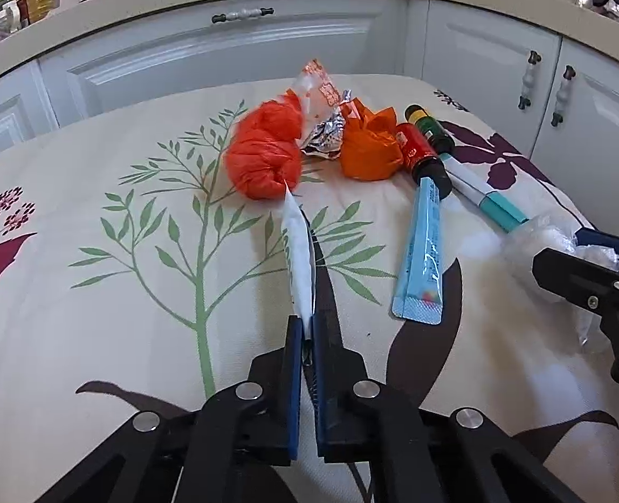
- the red plastic bag at pixel (267, 157) ↔ the white paper wrapper at pixel (299, 254) distance (mm): 68
- camera depth of the floral tablecloth at pixel (32, 313) (mm): 139
- viewer distance to the spot at pixel (279, 380) (mm): 88
- distance camera to the spot at pixel (418, 99) (mm): 331
- the white paper wrapper at pixel (299, 254) distance from lens (mm): 142
- the spot at pixel (157, 317) observed depth (mm): 143
